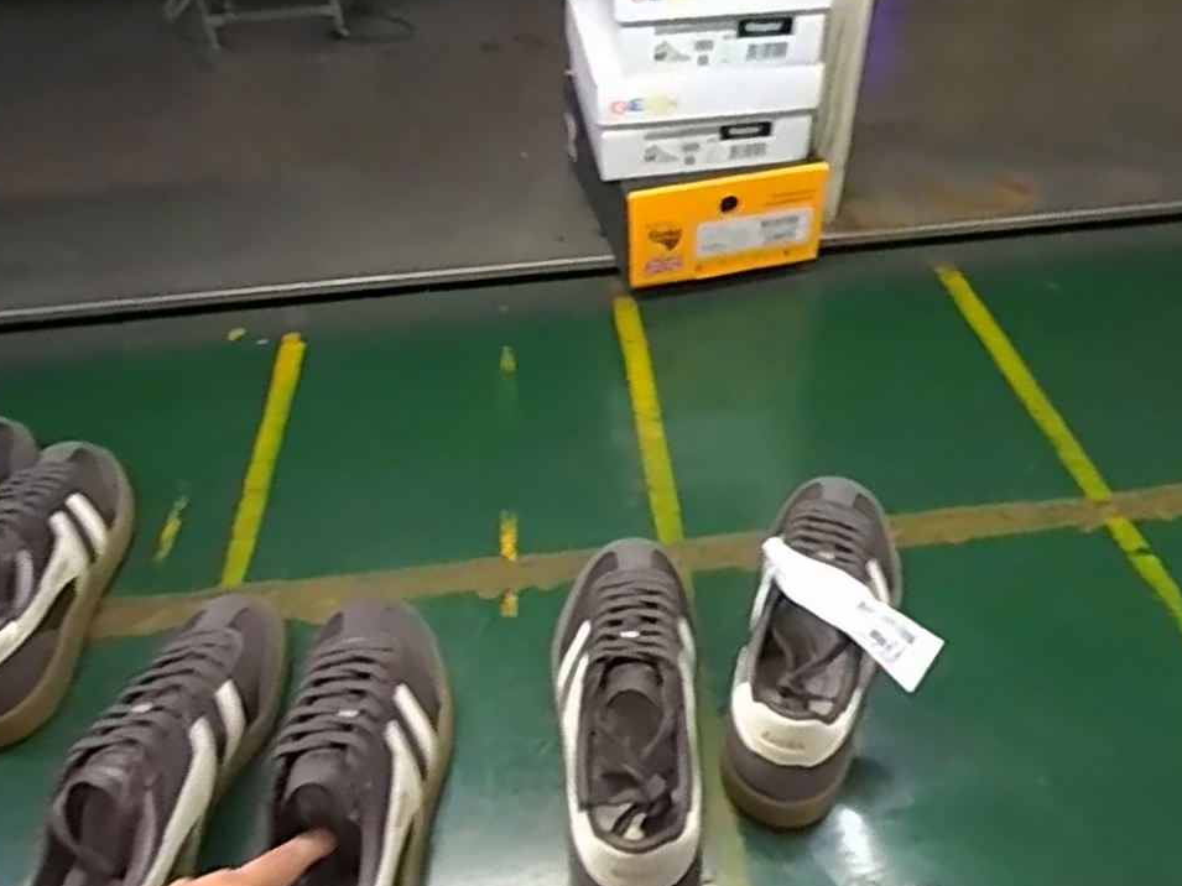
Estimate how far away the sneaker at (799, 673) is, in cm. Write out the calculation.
Edges: (858, 483), (765, 825)
Real size across the line of sight ~ 23.8 cm
Size in pixels = sqrt((858 - 765)**2 + (825 - 483)**2) = 354 px
Focal length ~ 920 px
Distance = focal length * real size / size in pixels = 920 * 23.8 / 354 = 61.9 cm
